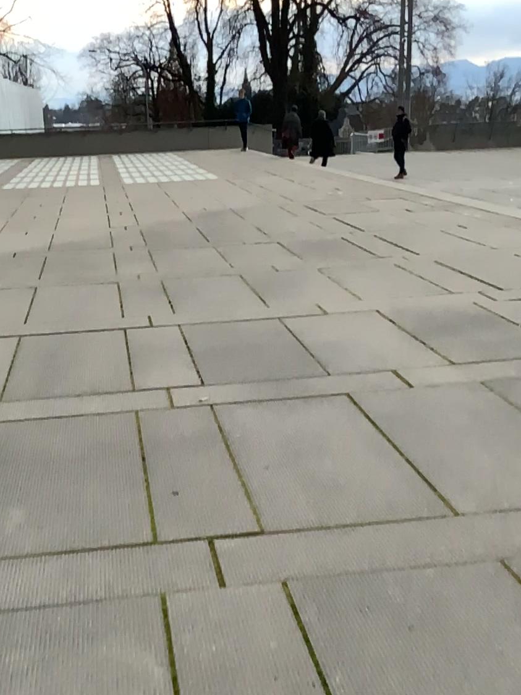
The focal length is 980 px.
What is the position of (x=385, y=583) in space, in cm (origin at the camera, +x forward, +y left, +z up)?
(318, -41, -77)

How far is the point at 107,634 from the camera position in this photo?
290 cm

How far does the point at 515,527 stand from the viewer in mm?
3577

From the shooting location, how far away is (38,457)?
4.43 metres

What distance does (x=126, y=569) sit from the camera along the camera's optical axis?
10.9ft

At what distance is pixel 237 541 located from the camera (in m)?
3.53

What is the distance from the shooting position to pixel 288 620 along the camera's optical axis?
2947 millimetres

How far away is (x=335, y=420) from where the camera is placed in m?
4.86

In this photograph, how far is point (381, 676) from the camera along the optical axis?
2628 millimetres

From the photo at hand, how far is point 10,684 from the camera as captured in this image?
8.63ft
